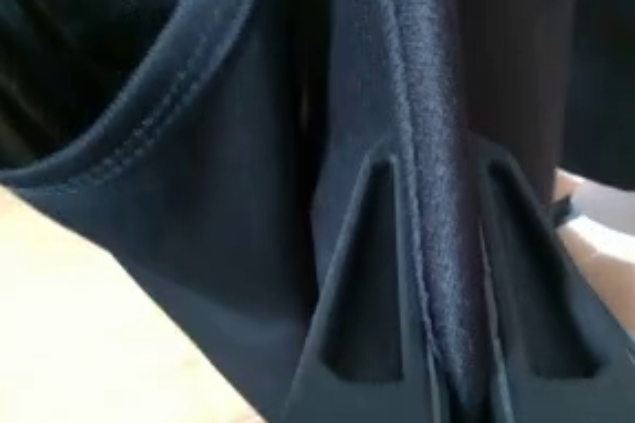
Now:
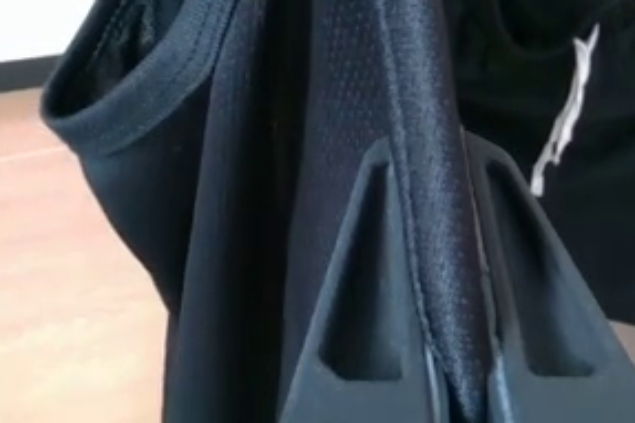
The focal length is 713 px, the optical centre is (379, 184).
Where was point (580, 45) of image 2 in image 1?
out of view
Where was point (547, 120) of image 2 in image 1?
out of view
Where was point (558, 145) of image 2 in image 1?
out of view
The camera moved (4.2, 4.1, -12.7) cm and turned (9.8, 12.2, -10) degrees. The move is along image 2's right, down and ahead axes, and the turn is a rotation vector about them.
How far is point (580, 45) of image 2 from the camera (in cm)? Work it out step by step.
In image 1: out of view, so can't triangulate
Depth ≈ 55.1 cm
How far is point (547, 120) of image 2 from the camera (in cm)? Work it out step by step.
In image 1: out of view, so can't triangulate
Depth ≈ 60.5 cm
